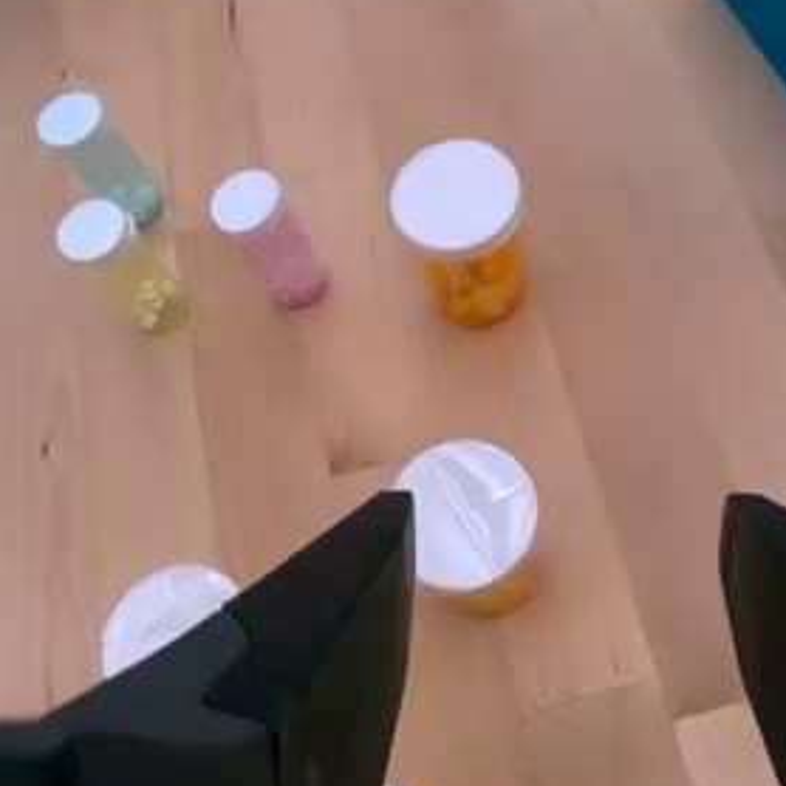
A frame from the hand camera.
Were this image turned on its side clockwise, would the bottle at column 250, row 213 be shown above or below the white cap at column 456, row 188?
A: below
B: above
B
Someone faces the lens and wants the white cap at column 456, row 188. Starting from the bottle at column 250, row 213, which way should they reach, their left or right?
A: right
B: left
B
